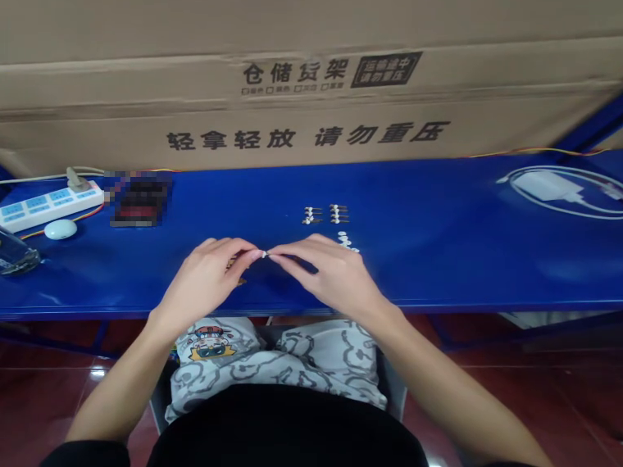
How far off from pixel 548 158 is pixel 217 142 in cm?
64.6

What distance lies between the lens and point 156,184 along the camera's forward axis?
0.48 meters

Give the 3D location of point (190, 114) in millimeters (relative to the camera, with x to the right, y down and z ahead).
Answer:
(-191, -254, 402)

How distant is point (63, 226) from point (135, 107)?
0.910ft

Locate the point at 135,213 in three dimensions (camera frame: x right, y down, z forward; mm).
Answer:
(-310, -51, 404)

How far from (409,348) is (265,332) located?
40.5 centimetres

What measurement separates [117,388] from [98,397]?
0.095ft

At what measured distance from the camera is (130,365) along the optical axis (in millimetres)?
212

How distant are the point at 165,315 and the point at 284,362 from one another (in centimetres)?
31.8

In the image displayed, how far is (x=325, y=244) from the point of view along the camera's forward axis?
29.7 centimetres

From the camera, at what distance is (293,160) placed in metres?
0.55

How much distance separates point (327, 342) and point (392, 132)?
52.2 centimetres

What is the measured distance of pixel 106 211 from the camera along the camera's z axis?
0.39 meters

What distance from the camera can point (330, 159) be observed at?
1.894 ft

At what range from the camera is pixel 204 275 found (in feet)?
0.80

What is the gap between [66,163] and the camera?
0.42 meters

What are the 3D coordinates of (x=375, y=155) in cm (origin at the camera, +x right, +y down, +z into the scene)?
(11.2, -19.8, 59.6)

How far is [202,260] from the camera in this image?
0.820 feet
